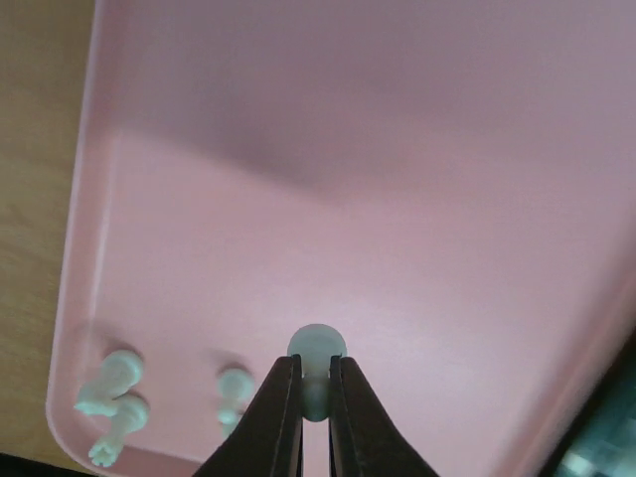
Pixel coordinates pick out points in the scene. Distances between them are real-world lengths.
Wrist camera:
**Can you estimate how far the spot at pixel column 288, row 365 is from the spot at pixel column 174, row 309? Round it. Tell me briefly.**
They're about 4 inches apart.

**Can you measure the spot at pixel column 26, row 334 to the spot at pixel column 189, row 37? Round it. Tell me briefly.**
Roughly 6 inches in a straight line.

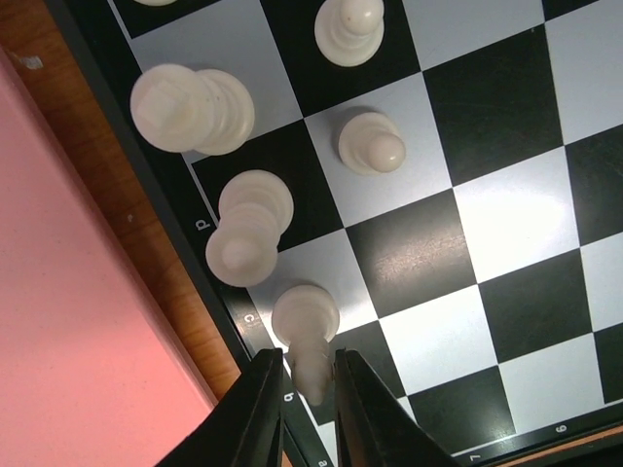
**Can you estimate how far the spot at pixel column 258, row 154 is from the spot at pixel column 499, row 331? Round it. Tell me briefly.**
They're about 4 inches apart.

**Can you measure the spot at pixel column 21, row 433 to the spot at pixel column 355, row 187? Round it. Tell me briefly.**
Roughly 6 inches in a straight line.

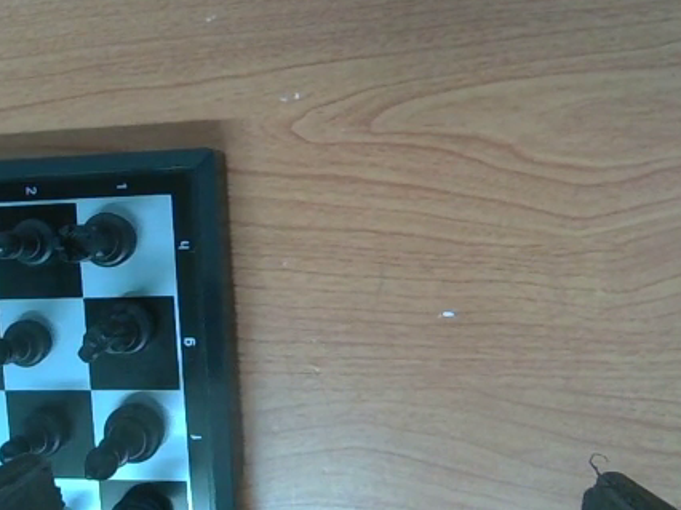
**Can you estimate how far the spot at pixel column 149, row 176 is from the spot at pixel column 622, row 87? Round it. Tell me briefly.**
They're about 6 inches apart.

**Can you measure the spot at pixel column 414, row 141 to the spot at pixel column 536, row 315? Round it. Tell me briefly.**
Roughly 3 inches in a straight line.

